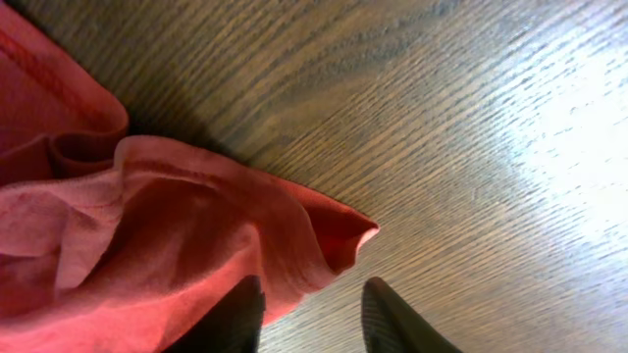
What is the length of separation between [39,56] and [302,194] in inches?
3.58

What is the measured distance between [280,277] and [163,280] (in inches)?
1.45

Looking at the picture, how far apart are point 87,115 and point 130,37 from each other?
28mm

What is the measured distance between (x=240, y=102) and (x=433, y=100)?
0.059 meters

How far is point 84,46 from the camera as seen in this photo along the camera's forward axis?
0.310 feet

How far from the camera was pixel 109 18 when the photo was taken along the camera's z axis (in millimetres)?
91

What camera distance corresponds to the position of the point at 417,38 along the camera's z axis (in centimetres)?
8.9

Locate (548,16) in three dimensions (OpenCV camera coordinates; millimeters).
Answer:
(63, -43, 84)

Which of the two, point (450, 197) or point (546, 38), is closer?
point (546, 38)

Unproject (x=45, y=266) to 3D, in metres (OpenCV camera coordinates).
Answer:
(-0.090, 0.031, 0.107)

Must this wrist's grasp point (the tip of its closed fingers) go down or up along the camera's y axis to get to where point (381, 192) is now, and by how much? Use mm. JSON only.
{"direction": "up", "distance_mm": 29}

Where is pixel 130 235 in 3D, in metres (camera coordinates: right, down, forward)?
(-0.056, 0.019, 0.098)

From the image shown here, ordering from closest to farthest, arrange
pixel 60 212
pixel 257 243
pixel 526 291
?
1. pixel 60 212
2. pixel 257 243
3. pixel 526 291

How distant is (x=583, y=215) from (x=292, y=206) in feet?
0.340

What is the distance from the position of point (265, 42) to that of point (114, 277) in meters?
0.083

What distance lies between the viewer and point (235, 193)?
104mm

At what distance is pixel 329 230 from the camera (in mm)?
113

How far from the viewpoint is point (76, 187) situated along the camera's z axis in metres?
0.069

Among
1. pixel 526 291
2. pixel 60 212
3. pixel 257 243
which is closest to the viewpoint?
pixel 60 212

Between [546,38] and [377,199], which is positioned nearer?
[546,38]

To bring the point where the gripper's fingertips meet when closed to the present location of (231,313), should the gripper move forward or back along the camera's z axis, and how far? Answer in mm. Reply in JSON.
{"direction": "back", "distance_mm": 26}

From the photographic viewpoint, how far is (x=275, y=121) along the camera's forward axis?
0.102 meters

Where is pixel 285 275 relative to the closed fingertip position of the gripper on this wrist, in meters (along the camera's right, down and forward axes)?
(-0.008, -0.005, 0.001)

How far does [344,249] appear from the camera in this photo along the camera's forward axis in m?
0.102

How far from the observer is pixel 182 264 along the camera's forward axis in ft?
0.327

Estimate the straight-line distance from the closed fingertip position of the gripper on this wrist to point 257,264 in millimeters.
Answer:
20

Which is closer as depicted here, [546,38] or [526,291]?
[546,38]
